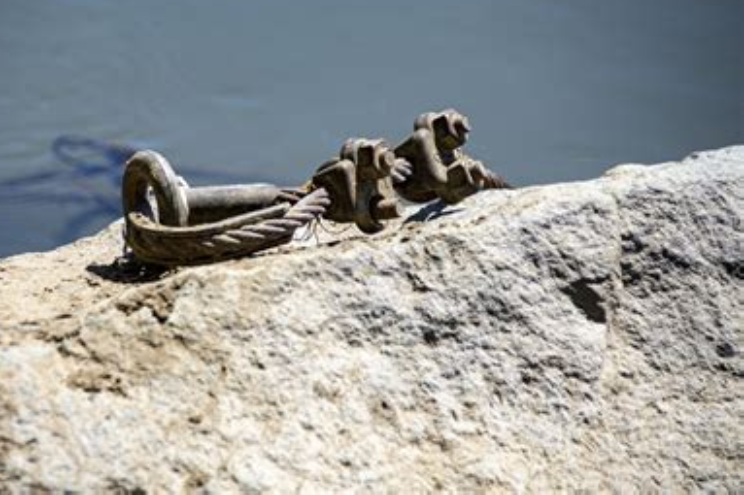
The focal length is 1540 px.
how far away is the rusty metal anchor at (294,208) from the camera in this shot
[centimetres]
Approx. 126 cm
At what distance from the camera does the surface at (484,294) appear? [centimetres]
Approx. 116 cm
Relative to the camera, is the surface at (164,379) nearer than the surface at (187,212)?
Yes
